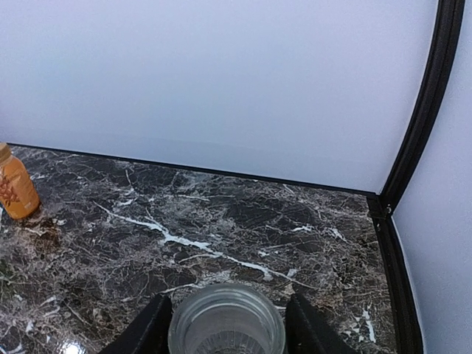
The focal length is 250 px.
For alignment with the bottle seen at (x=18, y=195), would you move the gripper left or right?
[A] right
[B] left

[B] left

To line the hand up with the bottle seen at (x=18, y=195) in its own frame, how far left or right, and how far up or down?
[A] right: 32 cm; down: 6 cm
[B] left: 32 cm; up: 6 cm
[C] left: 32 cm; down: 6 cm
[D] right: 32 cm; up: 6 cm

[C] left: 32 cm; down: 6 cm

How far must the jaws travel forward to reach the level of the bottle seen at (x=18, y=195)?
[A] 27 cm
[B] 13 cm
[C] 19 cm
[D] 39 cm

[C] 19 cm

